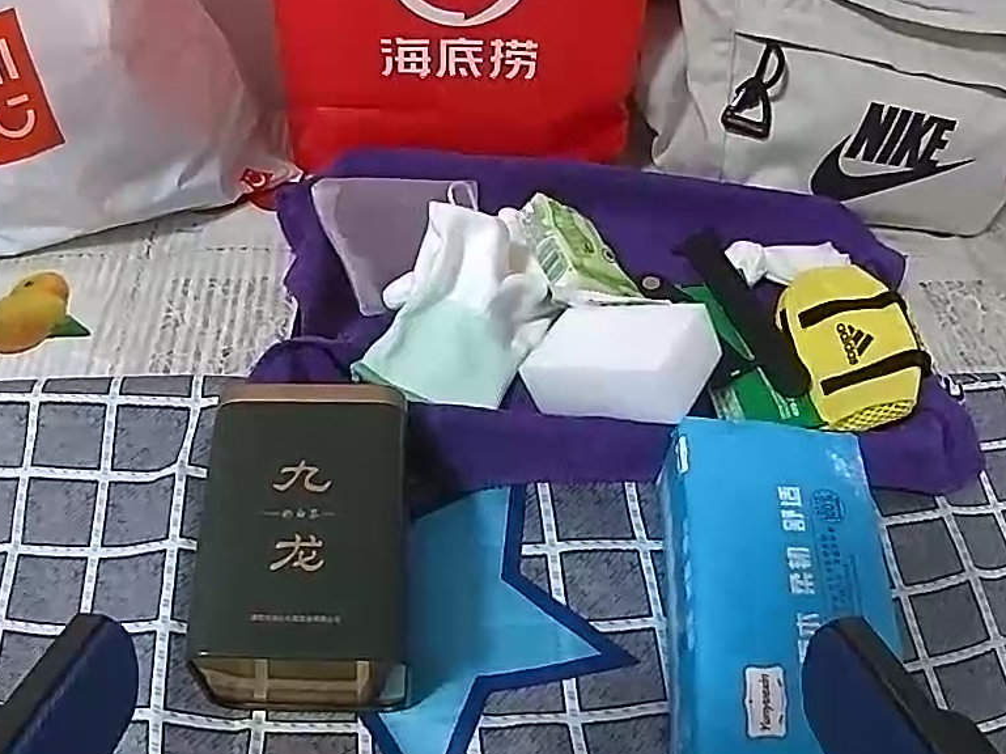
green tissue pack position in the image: (x=580, y=245)
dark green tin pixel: (x=305, y=546)
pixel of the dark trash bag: can't see any dark trash bag
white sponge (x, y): (x=619, y=359)
